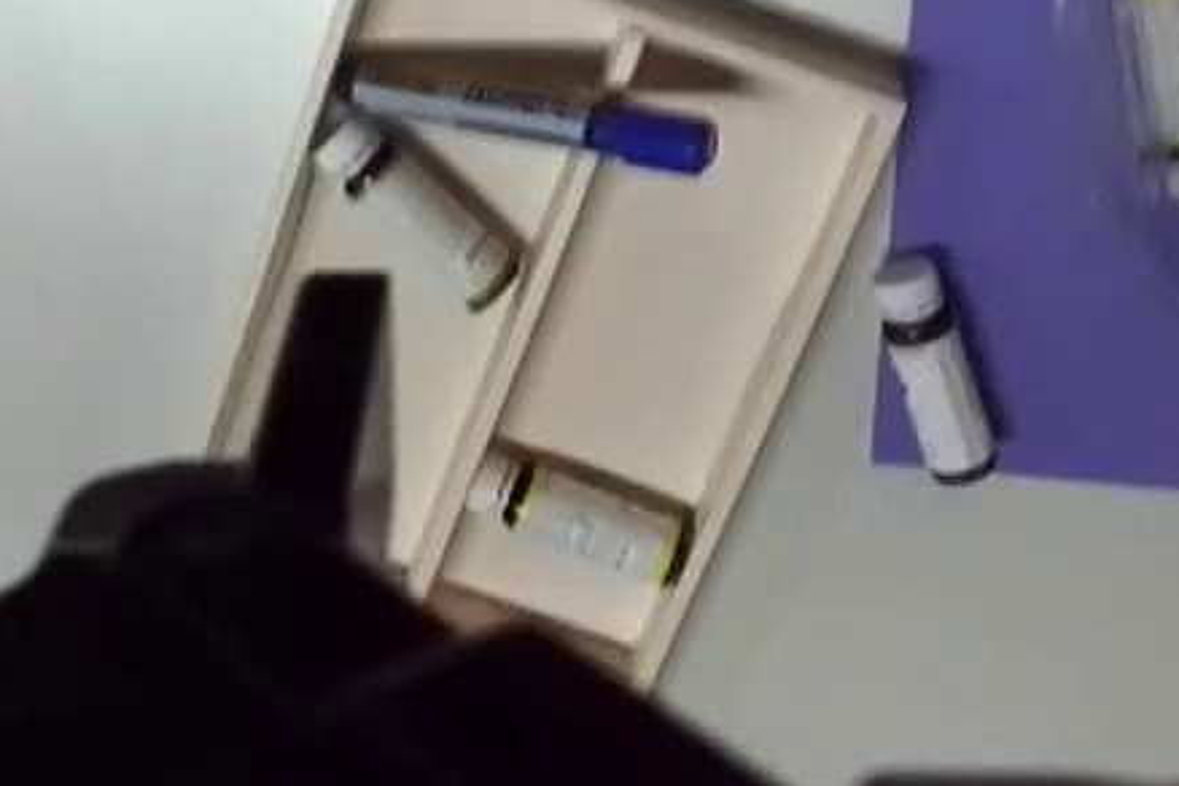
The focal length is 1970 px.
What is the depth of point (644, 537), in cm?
69.3
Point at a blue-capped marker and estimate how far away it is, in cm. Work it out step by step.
Location: (652, 141)
Opposite edges: (350, 81), (715, 150)
Span in pixels = sqrt((715 - 350)^2 + (150 - 81)^2) = 371 px
True span ≈ 12.2 cm
Distance from the camera = focal length * true span / span in pixels = 1970 * 12.2 / 371 = 64.8 cm
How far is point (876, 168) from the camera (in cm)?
62.7
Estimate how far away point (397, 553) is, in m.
0.72
